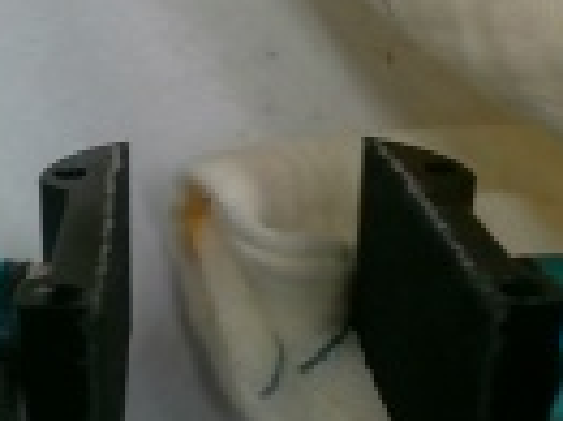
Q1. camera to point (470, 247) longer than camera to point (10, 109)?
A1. no

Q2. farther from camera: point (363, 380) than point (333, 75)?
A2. no

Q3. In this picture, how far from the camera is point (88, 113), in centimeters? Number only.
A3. 12.7

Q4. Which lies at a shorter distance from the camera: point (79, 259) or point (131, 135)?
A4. point (79, 259)

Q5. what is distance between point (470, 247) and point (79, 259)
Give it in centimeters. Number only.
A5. 3.2

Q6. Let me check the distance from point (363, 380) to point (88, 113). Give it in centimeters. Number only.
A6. 5.5

